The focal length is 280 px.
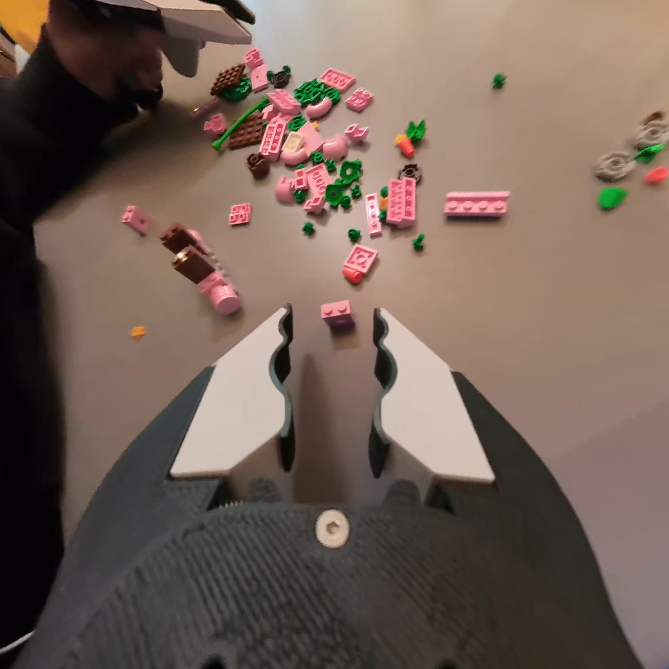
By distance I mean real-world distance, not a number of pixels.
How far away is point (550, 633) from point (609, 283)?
0.519 ft

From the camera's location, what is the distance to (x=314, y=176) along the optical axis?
0.678 ft

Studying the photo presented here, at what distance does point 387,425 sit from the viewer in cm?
7.3

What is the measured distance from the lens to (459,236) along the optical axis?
16.6 centimetres

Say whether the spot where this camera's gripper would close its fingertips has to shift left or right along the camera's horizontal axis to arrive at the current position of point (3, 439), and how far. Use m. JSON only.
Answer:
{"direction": "left", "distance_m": 0.202}

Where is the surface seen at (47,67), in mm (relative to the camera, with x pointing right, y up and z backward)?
(-252, 234, -246)

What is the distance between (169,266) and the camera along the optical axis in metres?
0.22

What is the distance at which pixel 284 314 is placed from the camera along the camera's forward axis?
0.12m

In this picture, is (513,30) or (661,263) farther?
(513,30)

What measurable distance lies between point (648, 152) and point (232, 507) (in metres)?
0.24

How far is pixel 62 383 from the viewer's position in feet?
0.69

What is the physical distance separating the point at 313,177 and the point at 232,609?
22.8 cm

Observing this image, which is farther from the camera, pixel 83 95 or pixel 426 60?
pixel 83 95

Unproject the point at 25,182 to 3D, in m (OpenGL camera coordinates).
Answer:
(-0.304, 0.150, -0.276)

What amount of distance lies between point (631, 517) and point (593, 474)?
1.7 cm

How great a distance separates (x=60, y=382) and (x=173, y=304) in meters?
0.10

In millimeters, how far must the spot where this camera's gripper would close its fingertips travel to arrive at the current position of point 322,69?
245

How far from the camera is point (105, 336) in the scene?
21.4cm

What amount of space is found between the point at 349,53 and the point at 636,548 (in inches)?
14.69

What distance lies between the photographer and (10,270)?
23.4 centimetres

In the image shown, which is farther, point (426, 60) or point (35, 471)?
point (426, 60)

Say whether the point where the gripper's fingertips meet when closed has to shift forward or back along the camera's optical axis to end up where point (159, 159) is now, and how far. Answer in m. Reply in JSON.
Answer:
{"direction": "forward", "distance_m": 0.120}

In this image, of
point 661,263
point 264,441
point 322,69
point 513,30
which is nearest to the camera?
point 264,441

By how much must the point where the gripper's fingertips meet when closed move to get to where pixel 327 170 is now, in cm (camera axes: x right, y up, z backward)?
(-0.5, 10.7, -5.4)

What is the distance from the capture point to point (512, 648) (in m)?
0.04

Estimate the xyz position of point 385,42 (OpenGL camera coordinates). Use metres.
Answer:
(0.044, 0.251, -0.242)

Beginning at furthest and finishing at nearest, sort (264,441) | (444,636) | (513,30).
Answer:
(513,30), (264,441), (444,636)
